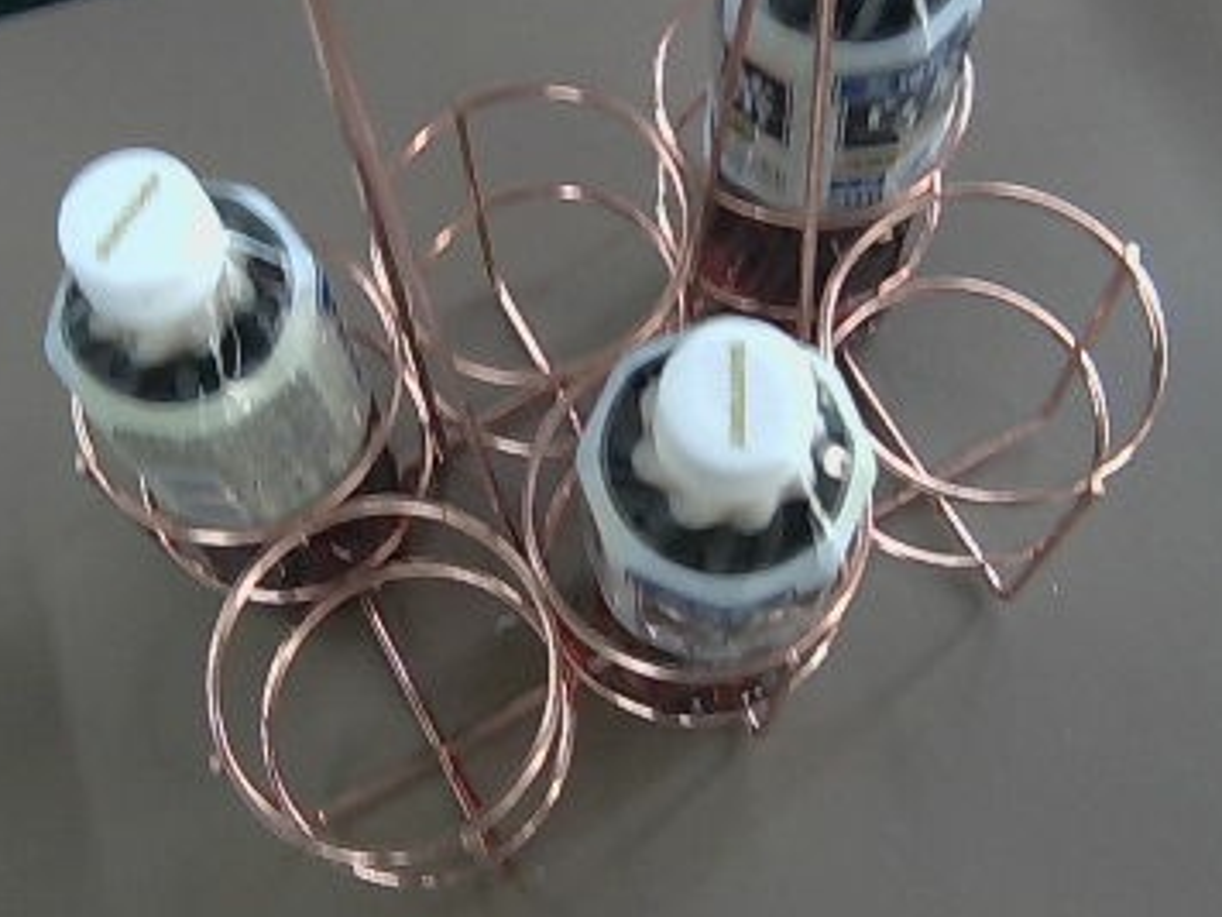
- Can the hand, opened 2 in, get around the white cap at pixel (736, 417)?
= Yes
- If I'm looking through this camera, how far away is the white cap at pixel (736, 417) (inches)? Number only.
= 12.2
